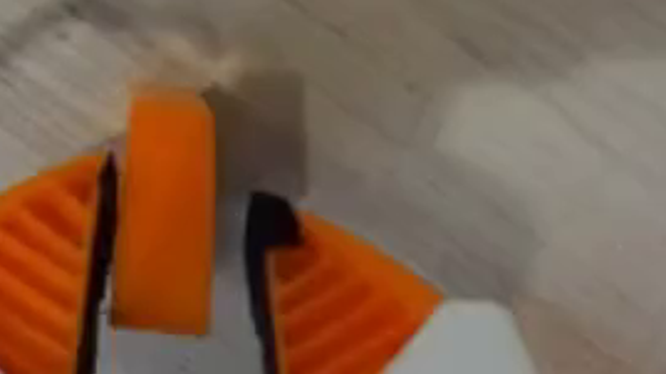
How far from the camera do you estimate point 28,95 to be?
243 mm

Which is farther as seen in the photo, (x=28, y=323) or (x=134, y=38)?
(x=134, y=38)

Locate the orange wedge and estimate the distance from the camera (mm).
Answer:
(162, 211), 186 mm

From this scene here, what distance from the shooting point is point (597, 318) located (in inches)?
10.98

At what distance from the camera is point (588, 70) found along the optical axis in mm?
264

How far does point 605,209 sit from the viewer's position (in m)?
0.273

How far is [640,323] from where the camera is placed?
28.1cm

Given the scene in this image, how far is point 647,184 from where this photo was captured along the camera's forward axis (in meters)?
0.273

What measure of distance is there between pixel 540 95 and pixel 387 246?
59 mm

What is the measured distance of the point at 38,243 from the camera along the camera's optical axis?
6.50 inches

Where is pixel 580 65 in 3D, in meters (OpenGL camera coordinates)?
(0.066, 0.034, -0.264)

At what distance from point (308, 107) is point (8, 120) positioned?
0.277ft

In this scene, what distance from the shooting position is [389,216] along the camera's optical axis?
26.5 cm

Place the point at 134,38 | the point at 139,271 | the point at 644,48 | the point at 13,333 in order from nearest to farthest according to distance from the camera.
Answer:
the point at 13,333 → the point at 139,271 → the point at 134,38 → the point at 644,48

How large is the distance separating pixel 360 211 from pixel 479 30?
59 millimetres

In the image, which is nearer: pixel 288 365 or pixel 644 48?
pixel 288 365

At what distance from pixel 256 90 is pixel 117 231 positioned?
0.080 m

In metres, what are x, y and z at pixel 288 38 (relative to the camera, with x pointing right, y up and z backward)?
(-0.012, 0.041, -0.251)
